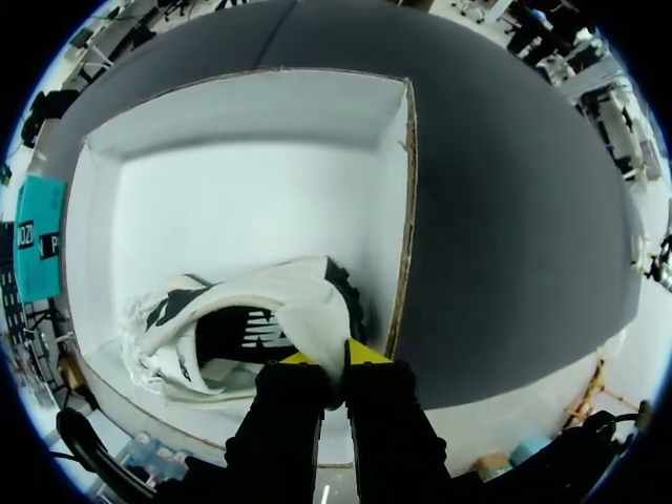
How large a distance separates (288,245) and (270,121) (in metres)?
0.123

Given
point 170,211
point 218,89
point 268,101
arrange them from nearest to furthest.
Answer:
point 218,89, point 268,101, point 170,211

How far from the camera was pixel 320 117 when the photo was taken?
16.5 centimetres

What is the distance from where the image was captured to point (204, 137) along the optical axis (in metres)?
0.191

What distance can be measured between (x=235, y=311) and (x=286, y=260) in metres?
0.070

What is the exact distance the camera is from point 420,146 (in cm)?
20.9

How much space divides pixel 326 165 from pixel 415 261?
0.131m

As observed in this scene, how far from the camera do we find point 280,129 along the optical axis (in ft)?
0.627

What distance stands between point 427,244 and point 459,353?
0.141 meters

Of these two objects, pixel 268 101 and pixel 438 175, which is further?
pixel 438 175

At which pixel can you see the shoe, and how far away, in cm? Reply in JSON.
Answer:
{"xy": [252, 320], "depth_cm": 16.4}

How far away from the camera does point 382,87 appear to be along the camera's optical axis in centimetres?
11.3

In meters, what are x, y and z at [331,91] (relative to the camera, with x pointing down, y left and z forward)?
(-0.118, 0.004, 0.125)

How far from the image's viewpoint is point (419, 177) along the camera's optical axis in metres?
0.211

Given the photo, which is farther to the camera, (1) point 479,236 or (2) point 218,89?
(1) point 479,236

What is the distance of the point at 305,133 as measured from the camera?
0.197 metres

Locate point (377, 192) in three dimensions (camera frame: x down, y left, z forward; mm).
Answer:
(-63, -40, 208)

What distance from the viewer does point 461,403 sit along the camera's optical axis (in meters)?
0.226
